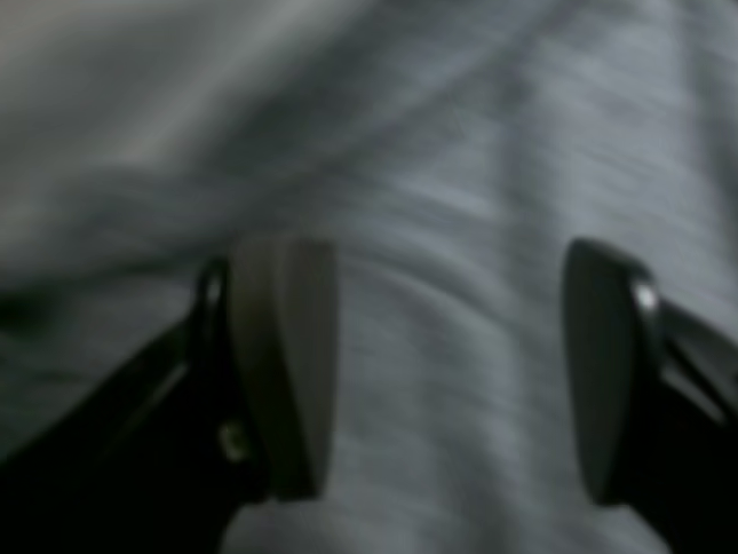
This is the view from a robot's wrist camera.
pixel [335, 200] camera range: 0.233 meters.
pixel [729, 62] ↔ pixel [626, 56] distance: 0.038 meters.
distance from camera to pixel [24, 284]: 0.237 meters.
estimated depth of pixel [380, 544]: 0.162 meters.
